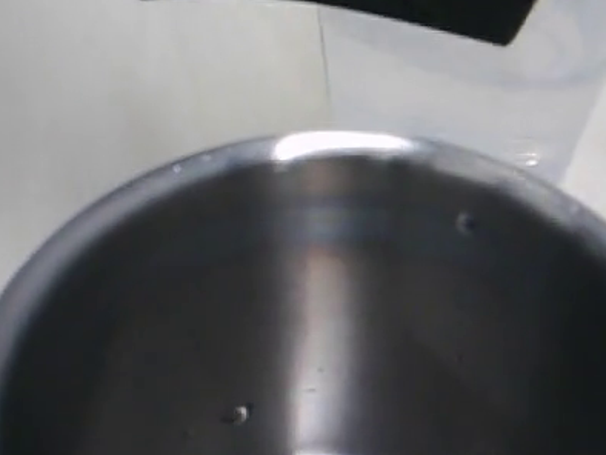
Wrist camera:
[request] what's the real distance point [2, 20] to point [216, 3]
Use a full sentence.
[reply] Measured point to point, point [2, 20] and point [216, 3] are 10 centimeters apart.
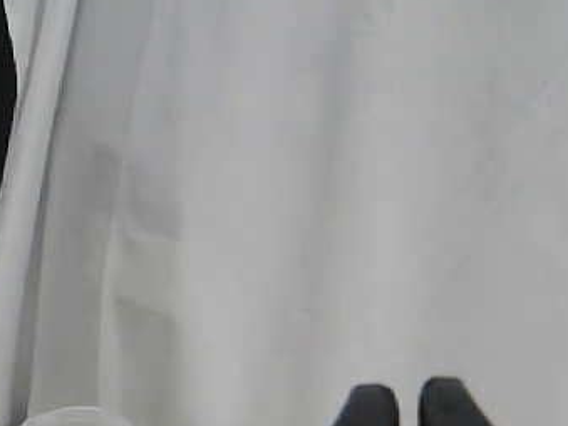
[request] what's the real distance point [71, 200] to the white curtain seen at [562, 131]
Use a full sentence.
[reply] Measured point to point, point [71, 200] and the white curtain seen at [562, 131] are 55 centimeters apart.
